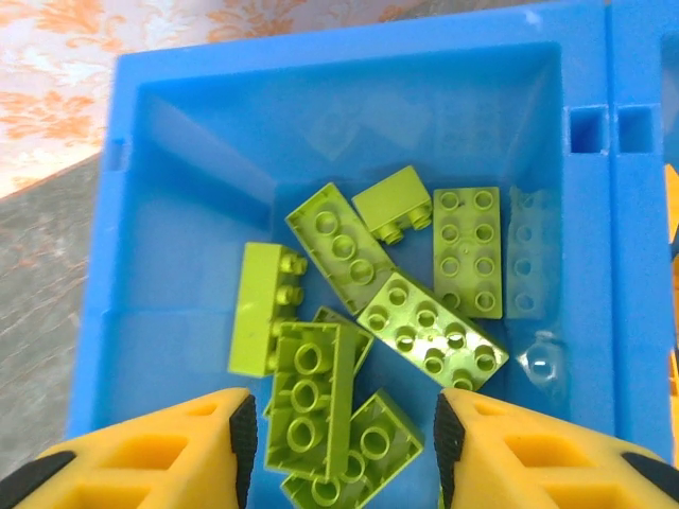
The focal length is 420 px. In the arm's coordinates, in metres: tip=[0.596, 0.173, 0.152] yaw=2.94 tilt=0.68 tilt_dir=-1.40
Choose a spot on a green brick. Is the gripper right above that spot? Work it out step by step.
Green brick: pixel (270, 292)
Where the gripper would land: (406, 364)
Offset right in the picture ≈ -0.062 m
Offset up in the picture ≈ 0.033 m
Picture right, in the arm's axes = (cos(yaw), sin(yaw)) = (cos(2.94), sin(2.94)) = (-0.980, 0.200)
Picture up, in the arm's axes = (-sin(yaw), cos(yaw)) = (-0.200, -0.980)
Move = offset right * picture right + offset up * picture up = -0.062 * (-0.980, 0.200) + 0.033 * (-0.200, -0.980) = (0.054, -0.045) m
New position = tip + move = (0.596, 0.173) + (0.054, -0.045) = (0.650, 0.128) m
Length of the move = sqrt(0.054^2 + (-0.045)^2) = 0.070 m
Lined up (within 0.02 m)? 0.070 >= 0.02, so no
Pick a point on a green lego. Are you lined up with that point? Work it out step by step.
Green lego: pixel (468, 260)
Where the gripper would land: (406, 364)
Offset right in the picture ≈ 0.029 m
Offset up in the picture ≈ 0.048 m
Picture right, in the arm's axes = (cos(yaw), sin(yaw)) = (cos(2.94), sin(2.94)) = (-0.980, 0.200)
Picture up, in the arm's axes = (-sin(yaw), cos(yaw)) = (-0.200, -0.980)
Move = offset right * picture right + offset up * picture up = 0.029 * (-0.980, 0.200) + 0.048 * (-0.200, -0.980) = (-0.038, -0.041) m
New position = tip + move = (0.596, 0.173) + (-0.038, -0.041) = (0.558, 0.132) m
Length of the move = sqrt((-0.038)^2 + (-0.041)^2) = 0.056 m
Lined up (within 0.02 m)? 0.056 >= 0.02, so no
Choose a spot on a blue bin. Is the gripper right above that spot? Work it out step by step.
Blue bin: pixel (227, 133)
Where the gripper would land: (406, 364)
Offset right in the picture ≈ -0.064 m
Offset up in the picture ≈ 0.096 m
Picture right, in the arm's axes = (cos(yaw), sin(yaw)) = (cos(2.94), sin(2.94)) = (-0.980, 0.200)
Picture up, in the arm's axes = (-sin(yaw), cos(yaw)) = (-0.200, -0.980)
Move = offset right * picture right + offset up * picture up = -0.064 * (-0.980, 0.200) + 0.096 * (-0.200, -0.980) = (0.044, -0.107) m
New position = tip + move = (0.596, 0.173) + (0.044, -0.107) = (0.640, 0.066) m
Length of the move = sqrt(0.044^2 + (-0.107)^2) = 0.116 m
Lined up (within 0.02 m)? 0.116 >= 0.02, so no
